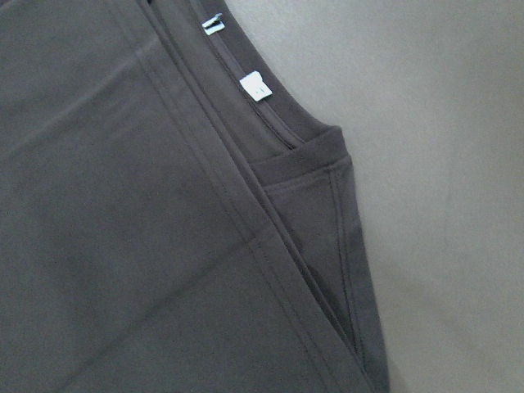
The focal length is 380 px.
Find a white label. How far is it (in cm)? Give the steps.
Location: (251, 82)
Edge pixels: (247, 74), (263, 98)
Apparent size = √((263 - 247)² + (98 - 74)²) = 29 px
Physical size ≈ 1.9 cm
Depth = focal length × physical size / apparent size = 380 × 1.9 / 29 = 24.9 cm
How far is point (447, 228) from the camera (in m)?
0.210
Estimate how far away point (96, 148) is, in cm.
25.7
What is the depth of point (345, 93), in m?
0.230
